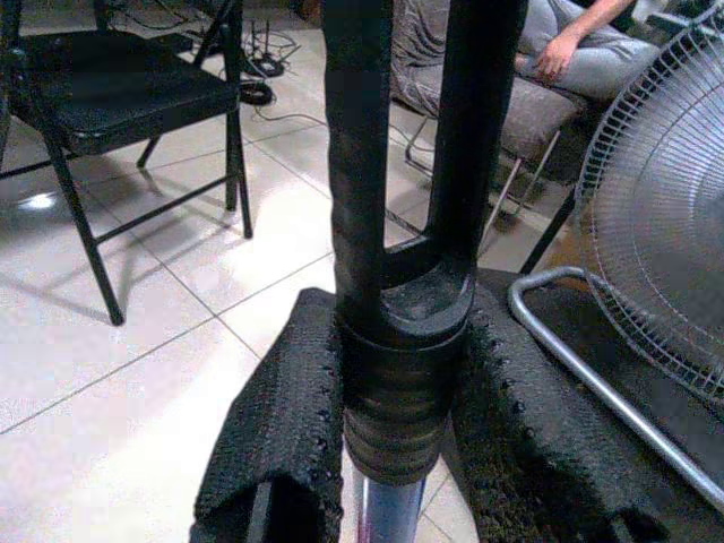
The distance of the spot at <96, 17> from the dustpan handle seen at <396, 338> is about 1.498 meters.
The straight-line distance between the spot at <612, 51> and the fan seen at <657, 260> is 0.940 meters.
From the viewpoint of this photo, the fan seen at <657, 260> is 0.557 meters away.
How much farther the spot at <694, 348> is than the dustpan handle seen at <396, 338> from the camera: 0.488 meters.
A string stretched from the spot at <270, 387> to the spot at <138, 208> would measure 1.183 meters.
